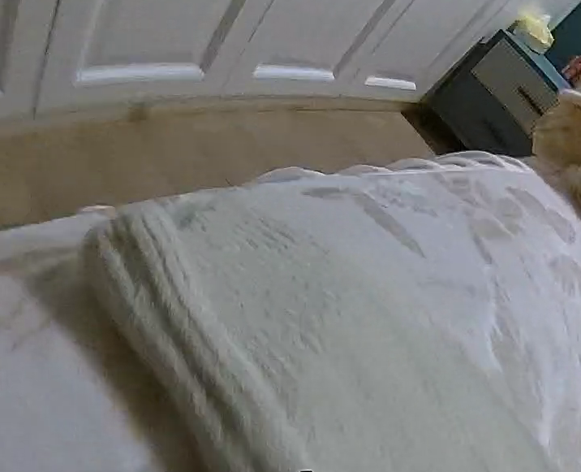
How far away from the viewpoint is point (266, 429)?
0.405 ft

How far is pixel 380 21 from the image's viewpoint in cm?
106.2

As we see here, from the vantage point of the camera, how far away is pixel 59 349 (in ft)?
0.398

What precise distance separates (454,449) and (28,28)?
768 mm

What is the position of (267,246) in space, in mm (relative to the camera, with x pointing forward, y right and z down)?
(178, -8, 4)

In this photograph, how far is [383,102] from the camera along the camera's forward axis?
1415 mm

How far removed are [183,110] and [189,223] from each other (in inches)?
35.05

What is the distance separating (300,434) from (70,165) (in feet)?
2.581

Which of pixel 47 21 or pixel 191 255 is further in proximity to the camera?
pixel 47 21

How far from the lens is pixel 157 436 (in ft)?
0.391

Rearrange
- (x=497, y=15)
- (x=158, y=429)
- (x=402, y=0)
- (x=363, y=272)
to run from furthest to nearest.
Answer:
1. (x=497, y=15)
2. (x=402, y=0)
3. (x=363, y=272)
4. (x=158, y=429)

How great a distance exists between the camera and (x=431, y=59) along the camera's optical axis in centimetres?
130.6

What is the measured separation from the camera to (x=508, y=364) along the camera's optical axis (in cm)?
22.1

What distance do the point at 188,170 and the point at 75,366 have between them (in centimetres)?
83.7

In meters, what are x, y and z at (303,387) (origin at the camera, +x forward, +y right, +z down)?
(0.147, 0.004, 0.046)

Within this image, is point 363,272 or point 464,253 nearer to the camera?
point 363,272

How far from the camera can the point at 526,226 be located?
1.091ft

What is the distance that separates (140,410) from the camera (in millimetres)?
122

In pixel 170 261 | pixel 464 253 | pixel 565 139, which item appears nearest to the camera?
pixel 170 261

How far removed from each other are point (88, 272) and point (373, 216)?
13.4cm

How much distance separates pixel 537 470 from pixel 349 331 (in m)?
0.116

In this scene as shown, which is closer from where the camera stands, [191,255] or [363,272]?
[191,255]

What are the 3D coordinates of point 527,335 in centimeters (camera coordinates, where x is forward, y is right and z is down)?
(24.8, 13.0, 4.7)
